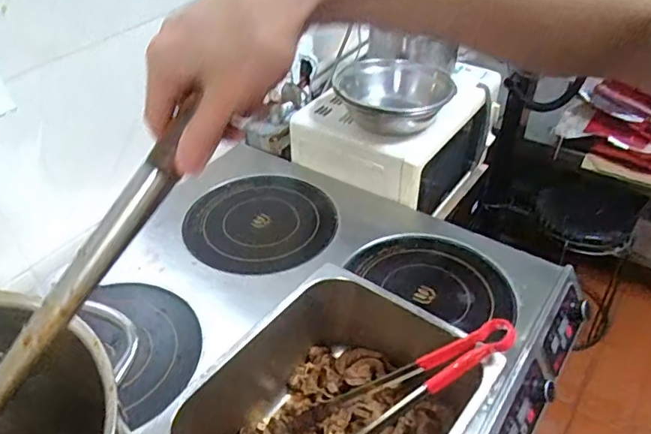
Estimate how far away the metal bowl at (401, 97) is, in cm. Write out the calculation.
Edges: (332, 86), (456, 94)
Actual size ≈ 23.6 cm
Size in pixels = √((456 - 332)² + (94 - 86)²) = 124 px
Focal length ≈ 560 px
Distance = focal length · actual size / size in pixels = 560 · 23.6 / 124 = 106.6 cm
